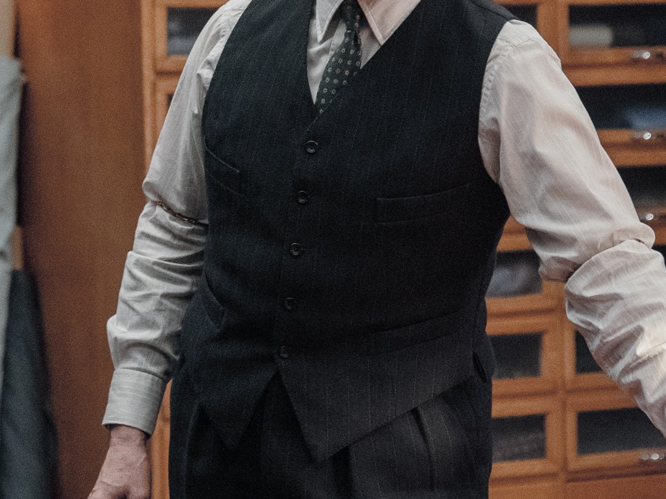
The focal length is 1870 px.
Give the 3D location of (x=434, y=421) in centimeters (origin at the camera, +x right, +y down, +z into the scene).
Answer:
(11, 19, 209)

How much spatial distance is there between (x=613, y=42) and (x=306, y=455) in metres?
2.36

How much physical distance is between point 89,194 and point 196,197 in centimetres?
165

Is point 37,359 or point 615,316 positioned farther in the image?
point 37,359

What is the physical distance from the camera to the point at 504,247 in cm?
412

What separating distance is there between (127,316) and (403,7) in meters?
0.53

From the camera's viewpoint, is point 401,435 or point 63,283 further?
point 63,283

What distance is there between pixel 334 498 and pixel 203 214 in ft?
1.50

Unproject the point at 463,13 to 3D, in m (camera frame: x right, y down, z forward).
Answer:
(0.15, -0.27, 2.17)

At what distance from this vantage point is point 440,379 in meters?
2.10

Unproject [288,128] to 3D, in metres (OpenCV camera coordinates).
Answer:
(-0.05, -0.14, 2.16)

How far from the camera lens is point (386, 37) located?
7.15 ft

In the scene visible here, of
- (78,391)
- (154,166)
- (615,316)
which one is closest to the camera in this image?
(615,316)

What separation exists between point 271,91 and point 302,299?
266mm

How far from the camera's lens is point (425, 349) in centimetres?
210

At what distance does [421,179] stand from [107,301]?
6.18 feet

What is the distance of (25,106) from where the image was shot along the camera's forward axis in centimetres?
422

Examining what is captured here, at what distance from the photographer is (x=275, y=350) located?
82.9 inches

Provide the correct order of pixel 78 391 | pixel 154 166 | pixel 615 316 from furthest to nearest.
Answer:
pixel 78 391, pixel 154 166, pixel 615 316

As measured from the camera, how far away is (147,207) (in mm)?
2368

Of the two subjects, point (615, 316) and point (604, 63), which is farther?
point (604, 63)

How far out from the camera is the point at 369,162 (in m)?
2.10

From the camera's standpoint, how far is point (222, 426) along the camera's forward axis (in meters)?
2.13
